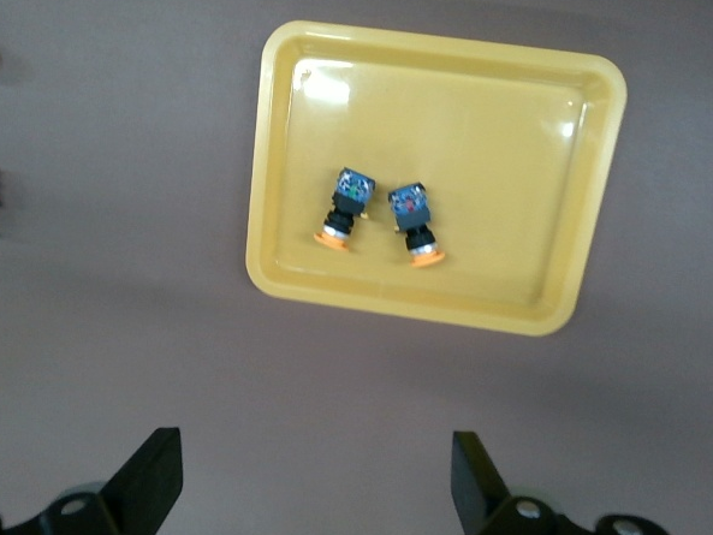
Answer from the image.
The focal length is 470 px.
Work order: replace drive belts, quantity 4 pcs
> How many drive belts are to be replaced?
The work order calls for 4 drive belts.
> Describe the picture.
Two small blue and black parts with orange ends lie in a yellow tray on a grey surface, with dark gripper fingers at the bottom edge.
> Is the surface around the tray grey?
Yes, it's grey.
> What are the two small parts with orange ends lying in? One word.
Tray
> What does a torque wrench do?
It tightens a bolt or nut to a set torque.
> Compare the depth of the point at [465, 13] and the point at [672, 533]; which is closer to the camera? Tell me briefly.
The point at [465, 13] is nearer the lens.
